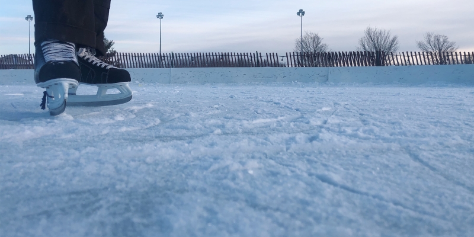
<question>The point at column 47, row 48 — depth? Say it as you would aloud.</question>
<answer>Five feet.</answer>
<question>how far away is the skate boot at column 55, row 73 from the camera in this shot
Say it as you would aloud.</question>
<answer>Four feet.</answer>
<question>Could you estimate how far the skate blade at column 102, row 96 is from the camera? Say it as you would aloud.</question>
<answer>Six feet.</answer>
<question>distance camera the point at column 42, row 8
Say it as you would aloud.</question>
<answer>Five feet.</answer>
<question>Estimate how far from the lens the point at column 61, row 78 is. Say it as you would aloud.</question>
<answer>Four feet.</answer>
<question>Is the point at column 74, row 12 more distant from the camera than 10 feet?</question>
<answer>Nope.</answer>
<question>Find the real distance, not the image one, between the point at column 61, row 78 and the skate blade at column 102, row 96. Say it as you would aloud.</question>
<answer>One foot.</answer>
